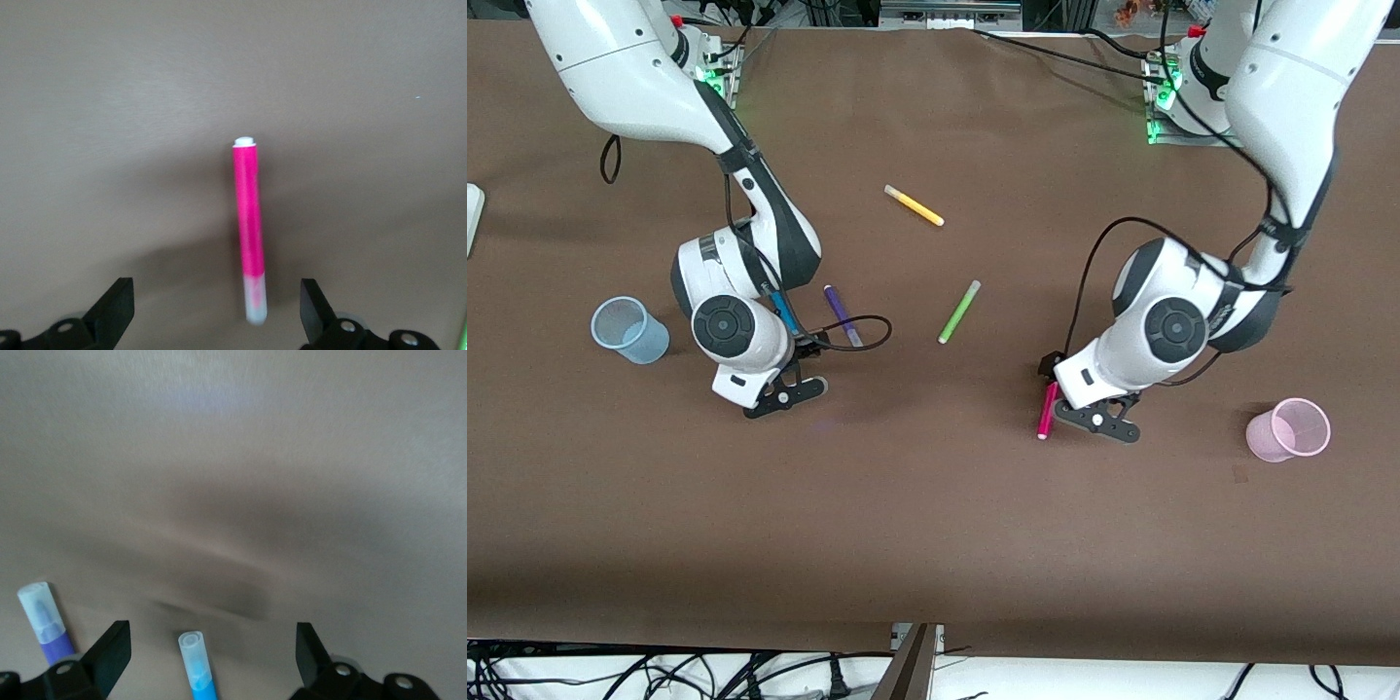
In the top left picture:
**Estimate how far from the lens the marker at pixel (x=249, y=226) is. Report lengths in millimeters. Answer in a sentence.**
Relative to the camera, the marker at pixel (x=249, y=226) sits at a depth of 185 millimeters.

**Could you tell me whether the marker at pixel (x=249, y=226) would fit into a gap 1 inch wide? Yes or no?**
yes

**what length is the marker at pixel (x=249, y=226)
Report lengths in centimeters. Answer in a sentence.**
The true length of the marker at pixel (x=249, y=226), not its pixel size, is 13.5 centimeters.

